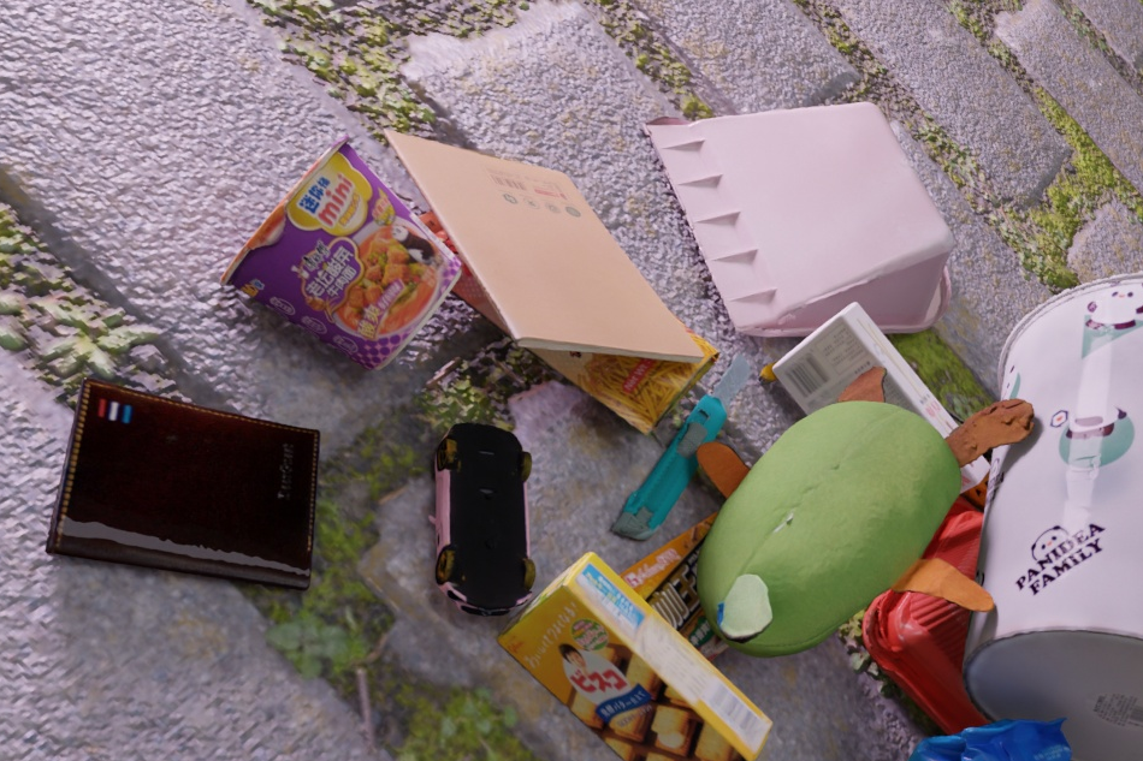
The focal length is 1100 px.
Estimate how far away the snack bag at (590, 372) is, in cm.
74.6
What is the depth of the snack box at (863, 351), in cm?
81.0
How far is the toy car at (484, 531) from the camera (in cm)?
63.4
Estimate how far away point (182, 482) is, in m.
0.555
